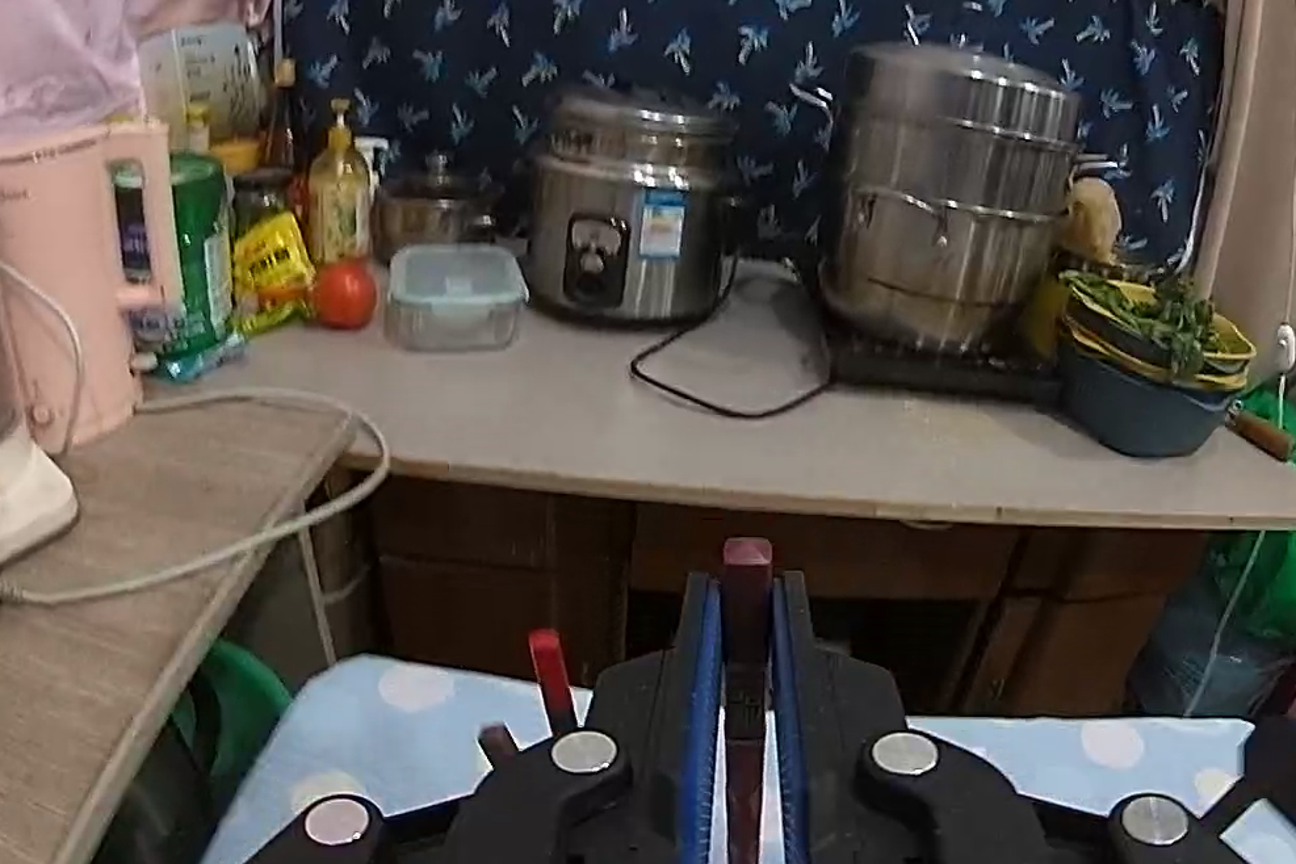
> If you faced the camera, which of your ears, left or right, would be farther from the pink kettle? Format: JSON
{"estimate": "left"}
> Once the image is turned upside down by a half-turn rotation, is the pink kettle on the right or left of the rice cooker? Format: JSON
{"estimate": "right"}
> To focus on the rice cooker instead of the pink kettle, should a photographer set the lens farther or nearer? Format: JSON
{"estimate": "farther"}
> If someone wrongly assumed the pink kettle and the rice cooker were equally far from the camera, would they overestimate or underestimate how big the pink kettle is compared with the rice cooker? Format: JSON
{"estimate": "overestimate"}
> To tow the steel steamer pot near (953, 217) closer to the centre of the photo, which side of it should the rope be tied to, right or left? Format: JSON
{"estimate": "left"}
